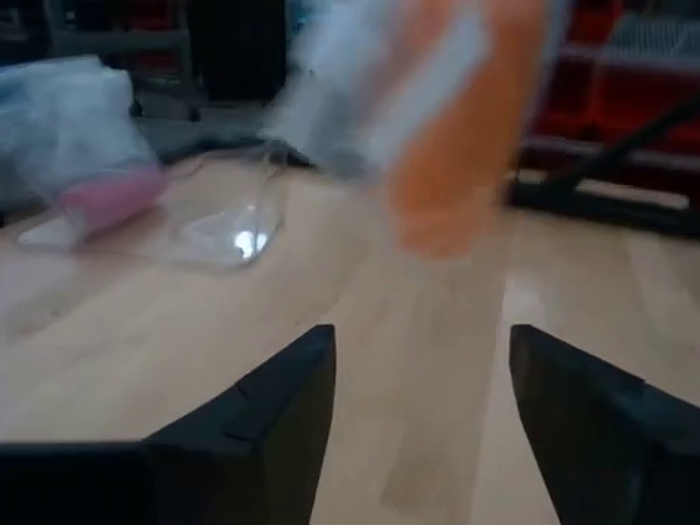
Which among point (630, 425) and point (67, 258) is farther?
point (67, 258)

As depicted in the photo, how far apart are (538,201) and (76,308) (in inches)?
20.44

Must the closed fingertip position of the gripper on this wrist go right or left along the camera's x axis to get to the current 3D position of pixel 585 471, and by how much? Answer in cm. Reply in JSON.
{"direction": "right", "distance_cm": 2.0}

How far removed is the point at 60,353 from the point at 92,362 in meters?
0.03

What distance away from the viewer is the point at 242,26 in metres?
4.24

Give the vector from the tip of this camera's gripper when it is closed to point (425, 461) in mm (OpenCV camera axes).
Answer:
(23, 88, 145)

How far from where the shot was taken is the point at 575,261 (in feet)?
1.56

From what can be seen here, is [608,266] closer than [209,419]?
No

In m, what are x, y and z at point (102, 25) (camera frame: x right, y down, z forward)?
(-1.745, -1.681, 3.458)

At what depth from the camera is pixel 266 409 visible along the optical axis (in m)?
0.07

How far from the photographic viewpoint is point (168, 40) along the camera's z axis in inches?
147.81

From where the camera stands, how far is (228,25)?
13.698ft

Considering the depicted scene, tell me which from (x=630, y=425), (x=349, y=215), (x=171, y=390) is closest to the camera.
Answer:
(x=630, y=425)

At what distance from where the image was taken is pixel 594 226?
1.852 feet

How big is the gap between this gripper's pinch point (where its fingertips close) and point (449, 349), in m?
0.24

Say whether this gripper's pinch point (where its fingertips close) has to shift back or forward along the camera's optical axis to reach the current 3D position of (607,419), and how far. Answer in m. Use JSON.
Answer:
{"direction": "back", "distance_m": 0.042}

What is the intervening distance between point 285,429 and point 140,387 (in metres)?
0.26

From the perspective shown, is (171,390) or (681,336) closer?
(171,390)

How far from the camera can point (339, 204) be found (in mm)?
579

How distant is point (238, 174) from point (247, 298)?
314 millimetres

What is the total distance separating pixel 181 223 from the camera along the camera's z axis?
1.660 ft

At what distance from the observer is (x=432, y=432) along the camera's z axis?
272mm

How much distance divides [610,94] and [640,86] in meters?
0.10

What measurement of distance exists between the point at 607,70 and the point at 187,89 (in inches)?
134.55

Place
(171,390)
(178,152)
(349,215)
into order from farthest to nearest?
(178,152) → (349,215) → (171,390)

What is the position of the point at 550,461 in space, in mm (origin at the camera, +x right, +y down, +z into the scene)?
(37, 37, 84)

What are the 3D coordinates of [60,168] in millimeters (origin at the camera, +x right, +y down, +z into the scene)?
(-263, -86, 448)
